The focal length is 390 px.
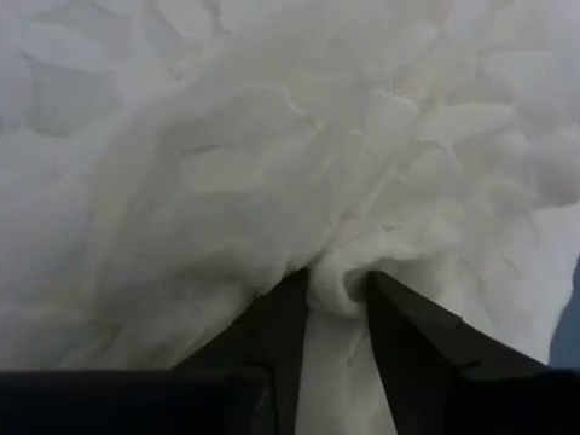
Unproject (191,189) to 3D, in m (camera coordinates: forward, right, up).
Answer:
(0.091, -0.023, 0.007)

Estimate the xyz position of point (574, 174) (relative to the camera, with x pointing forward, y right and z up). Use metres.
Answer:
(0.116, 0.087, 0.013)

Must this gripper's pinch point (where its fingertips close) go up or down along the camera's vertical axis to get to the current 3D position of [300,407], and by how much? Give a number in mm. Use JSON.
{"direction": "down", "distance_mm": 31}

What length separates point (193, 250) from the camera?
0.301ft

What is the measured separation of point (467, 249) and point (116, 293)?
9.4 cm

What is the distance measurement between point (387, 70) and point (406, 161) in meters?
0.025

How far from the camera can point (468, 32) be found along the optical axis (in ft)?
0.363

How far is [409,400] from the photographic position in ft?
0.242

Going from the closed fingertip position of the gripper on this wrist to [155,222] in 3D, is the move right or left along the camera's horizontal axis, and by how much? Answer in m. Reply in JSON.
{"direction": "left", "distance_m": 0.044}

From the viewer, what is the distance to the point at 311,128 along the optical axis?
98 mm

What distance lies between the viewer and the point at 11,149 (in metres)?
0.082

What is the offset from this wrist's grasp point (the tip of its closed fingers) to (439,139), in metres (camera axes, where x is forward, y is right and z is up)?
(0.001, 0.028, 0.042)

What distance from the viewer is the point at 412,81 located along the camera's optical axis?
107mm

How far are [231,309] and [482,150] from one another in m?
0.084

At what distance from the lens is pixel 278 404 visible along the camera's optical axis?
65 millimetres

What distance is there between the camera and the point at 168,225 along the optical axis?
0.295 ft

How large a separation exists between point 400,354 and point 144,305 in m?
0.058

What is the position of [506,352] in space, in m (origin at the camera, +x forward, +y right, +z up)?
(0.061, 0.035, -0.022)

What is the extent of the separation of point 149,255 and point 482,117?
9.8 cm

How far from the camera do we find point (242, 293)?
98 millimetres

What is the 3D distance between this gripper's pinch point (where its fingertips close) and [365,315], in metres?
0.010
